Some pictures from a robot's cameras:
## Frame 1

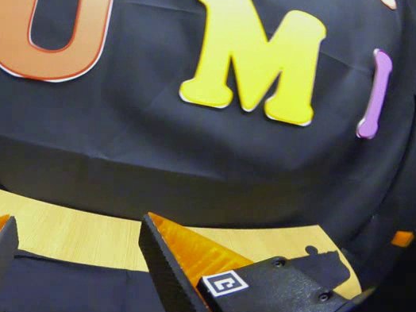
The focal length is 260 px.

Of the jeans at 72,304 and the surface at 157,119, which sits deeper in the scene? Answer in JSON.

{"result": "surface at 157,119"}

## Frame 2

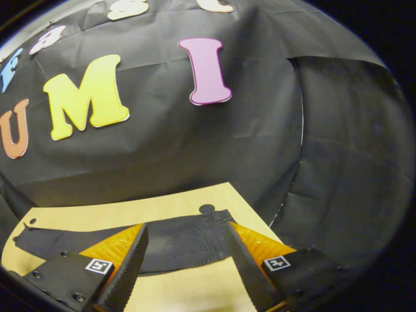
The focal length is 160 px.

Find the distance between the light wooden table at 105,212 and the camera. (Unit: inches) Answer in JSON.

{"result_in": 18.8}

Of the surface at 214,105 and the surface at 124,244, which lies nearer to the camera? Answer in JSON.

{"result": "surface at 124,244"}

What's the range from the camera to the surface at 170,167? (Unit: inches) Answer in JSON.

{"result_in": 22.3}

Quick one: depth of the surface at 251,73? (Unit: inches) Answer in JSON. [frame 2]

{"result_in": 20.7}

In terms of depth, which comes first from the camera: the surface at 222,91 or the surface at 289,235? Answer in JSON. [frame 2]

{"result": "surface at 222,91"}

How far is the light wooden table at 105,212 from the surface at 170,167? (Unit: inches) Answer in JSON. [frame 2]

{"result_in": 13.4}

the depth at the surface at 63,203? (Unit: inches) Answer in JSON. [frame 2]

{"result_in": 17.9}

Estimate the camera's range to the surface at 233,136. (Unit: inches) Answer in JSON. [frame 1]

{"result_in": 22.3}

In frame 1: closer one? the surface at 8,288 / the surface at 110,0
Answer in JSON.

{"result": "surface at 8,288"}

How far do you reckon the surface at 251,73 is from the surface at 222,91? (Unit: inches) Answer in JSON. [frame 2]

{"result_in": 6.6}

